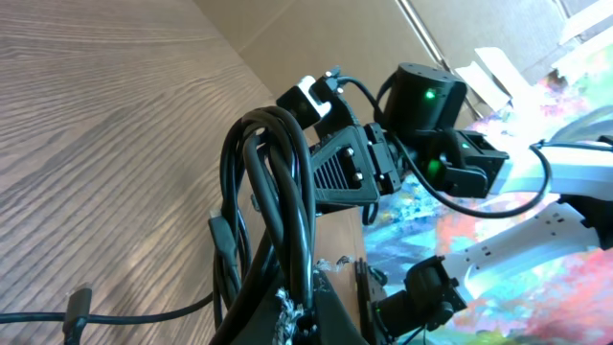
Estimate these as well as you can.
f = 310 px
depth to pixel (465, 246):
1.124 metres
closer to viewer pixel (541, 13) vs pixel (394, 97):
pixel (394, 97)
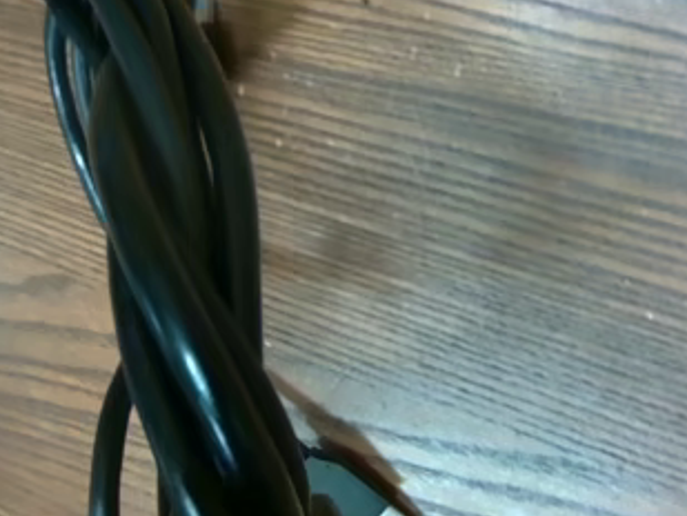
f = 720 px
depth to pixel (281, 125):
0.213 metres
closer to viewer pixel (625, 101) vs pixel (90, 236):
pixel (625, 101)
